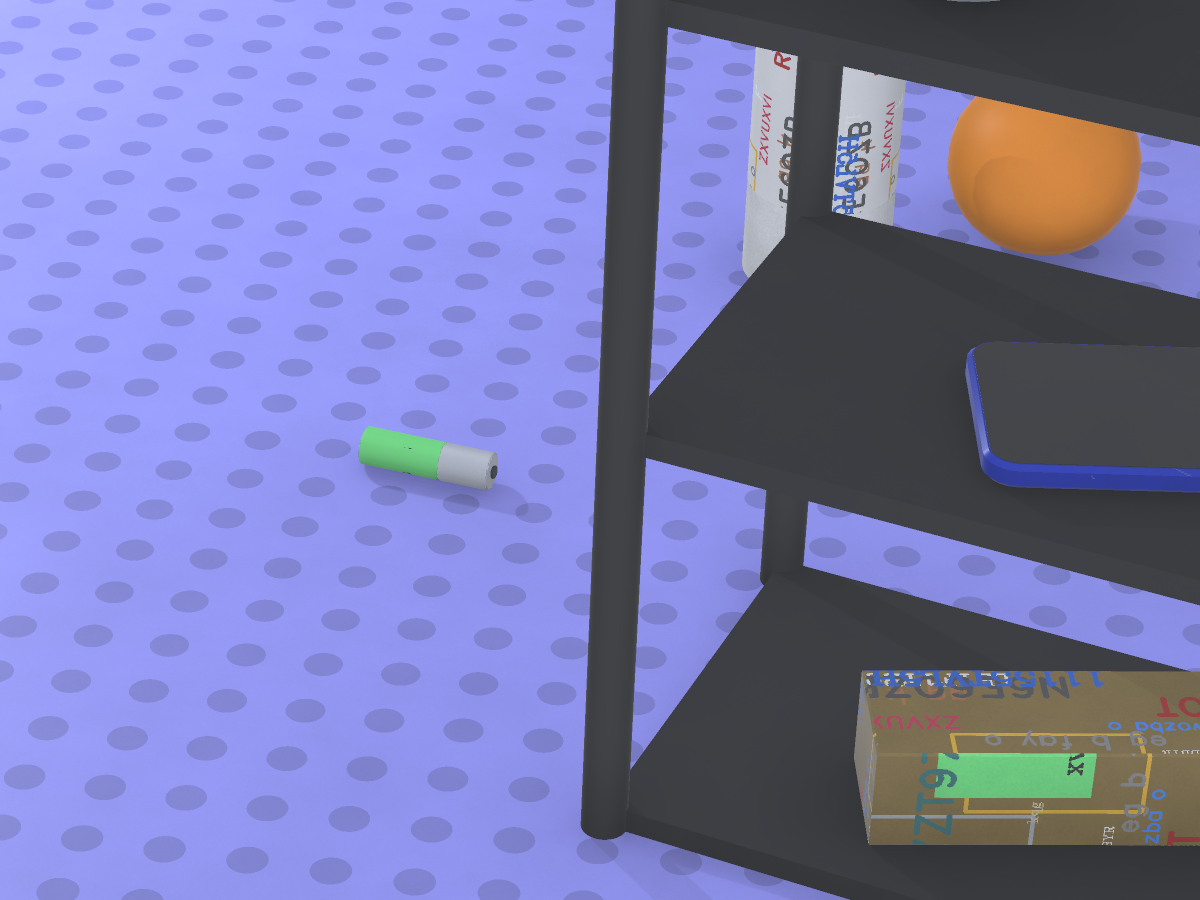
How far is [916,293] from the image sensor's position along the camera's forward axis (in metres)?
1.154

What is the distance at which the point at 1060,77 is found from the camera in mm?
969

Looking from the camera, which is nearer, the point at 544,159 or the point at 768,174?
the point at 768,174

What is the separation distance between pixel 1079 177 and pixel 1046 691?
13.68 inches

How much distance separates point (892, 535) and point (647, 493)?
0.301ft

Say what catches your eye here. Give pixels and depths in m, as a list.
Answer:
- battery [428,458]: 1.320 m

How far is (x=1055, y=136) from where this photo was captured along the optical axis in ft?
4.732

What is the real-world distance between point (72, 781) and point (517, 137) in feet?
1.576

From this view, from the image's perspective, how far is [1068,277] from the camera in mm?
1167

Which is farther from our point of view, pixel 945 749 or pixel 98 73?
pixel 98 73

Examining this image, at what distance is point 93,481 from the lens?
1.319 meters

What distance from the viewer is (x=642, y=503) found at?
3.578 ft

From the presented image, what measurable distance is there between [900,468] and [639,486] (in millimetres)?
79

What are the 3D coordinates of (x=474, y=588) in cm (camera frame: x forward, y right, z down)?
(127.0, -4.4, 4.9)

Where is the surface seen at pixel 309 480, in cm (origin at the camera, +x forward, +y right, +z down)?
(132.5, -10.7, 1.1)

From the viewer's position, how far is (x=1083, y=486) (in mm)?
1057

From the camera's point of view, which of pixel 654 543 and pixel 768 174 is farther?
pixel 768 174

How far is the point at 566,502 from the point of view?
1.319 meters
